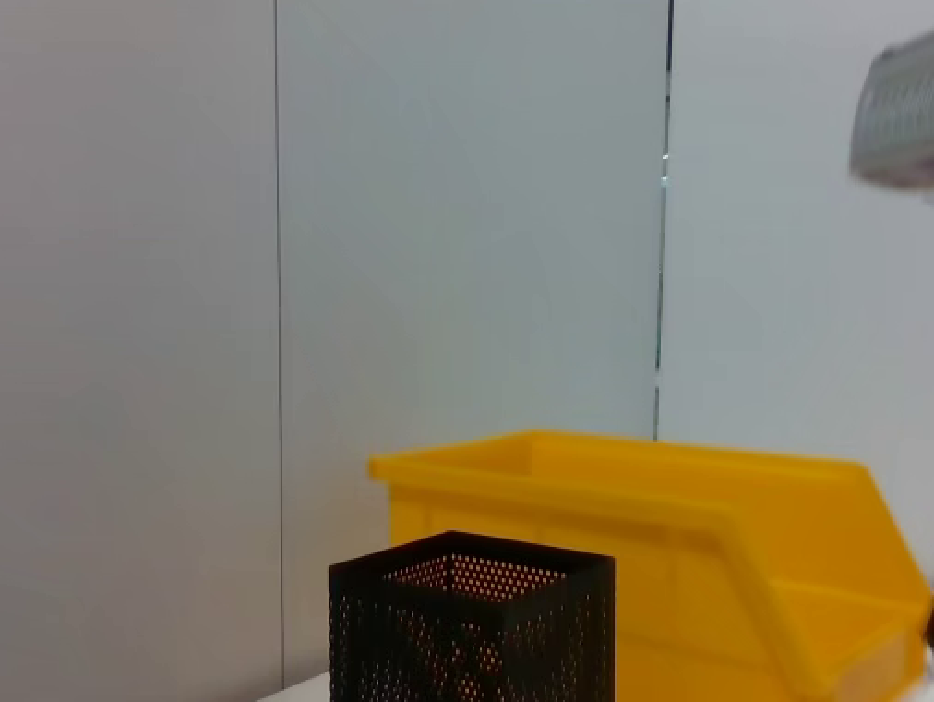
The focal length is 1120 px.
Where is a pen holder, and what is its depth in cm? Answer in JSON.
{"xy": [473, 641], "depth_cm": 34.3}
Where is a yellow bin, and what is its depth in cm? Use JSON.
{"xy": [785, 641], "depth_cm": 41.3}
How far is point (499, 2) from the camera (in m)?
0.693
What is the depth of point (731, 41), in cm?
83.3
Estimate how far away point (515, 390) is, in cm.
74.1
